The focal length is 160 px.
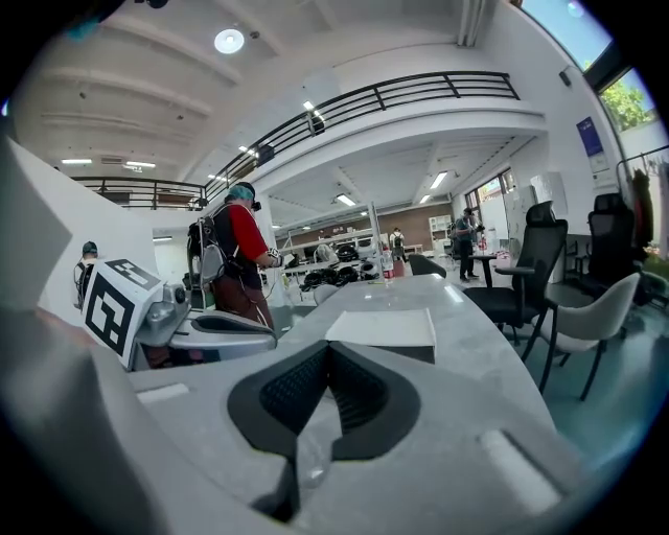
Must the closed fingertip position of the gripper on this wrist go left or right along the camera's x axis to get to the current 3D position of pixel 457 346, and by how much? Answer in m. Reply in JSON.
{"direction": "right", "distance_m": 0.310}

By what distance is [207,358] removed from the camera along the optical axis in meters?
0.11

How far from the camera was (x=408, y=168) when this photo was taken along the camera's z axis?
126.17 inches

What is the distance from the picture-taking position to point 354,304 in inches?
28.79

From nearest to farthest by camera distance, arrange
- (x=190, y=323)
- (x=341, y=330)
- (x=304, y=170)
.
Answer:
(x=190, y=323)
(x=341, y=330)
(x=304, y=170)

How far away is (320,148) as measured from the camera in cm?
220.3

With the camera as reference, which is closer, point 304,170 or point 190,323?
point 190,323

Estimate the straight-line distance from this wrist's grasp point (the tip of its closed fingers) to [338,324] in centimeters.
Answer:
32.2

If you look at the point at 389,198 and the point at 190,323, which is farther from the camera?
the point at 389,198

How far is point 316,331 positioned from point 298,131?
3.60 m

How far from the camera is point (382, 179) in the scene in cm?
371.2

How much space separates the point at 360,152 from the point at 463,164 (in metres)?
3.04

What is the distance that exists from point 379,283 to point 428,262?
0.55m

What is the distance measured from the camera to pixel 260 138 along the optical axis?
2770mm

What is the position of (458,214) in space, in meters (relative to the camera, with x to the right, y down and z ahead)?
(4.006, -1.596, 4.146)

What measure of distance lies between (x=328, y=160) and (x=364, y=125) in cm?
74.6

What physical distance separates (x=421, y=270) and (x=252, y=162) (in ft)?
13.45

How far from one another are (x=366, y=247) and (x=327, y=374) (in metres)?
2.31

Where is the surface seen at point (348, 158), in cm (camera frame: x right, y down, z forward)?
(24.9, -170.5, 224.4)

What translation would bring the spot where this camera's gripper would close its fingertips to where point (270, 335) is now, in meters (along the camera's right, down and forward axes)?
(-0.060, 0.023, 0.046)

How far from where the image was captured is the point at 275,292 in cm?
313.8

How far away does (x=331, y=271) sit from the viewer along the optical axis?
9.203 feet

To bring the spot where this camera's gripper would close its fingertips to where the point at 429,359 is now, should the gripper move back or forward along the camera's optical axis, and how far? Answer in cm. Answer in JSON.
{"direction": "forward", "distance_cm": 16.1}

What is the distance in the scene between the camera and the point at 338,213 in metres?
2.60

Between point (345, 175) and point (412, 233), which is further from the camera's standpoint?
point (412, 233)

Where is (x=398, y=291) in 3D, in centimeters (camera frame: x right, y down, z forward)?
(34.6, 13.9, 78.8)

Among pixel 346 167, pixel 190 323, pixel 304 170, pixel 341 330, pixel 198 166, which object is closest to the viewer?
pixel 190 323
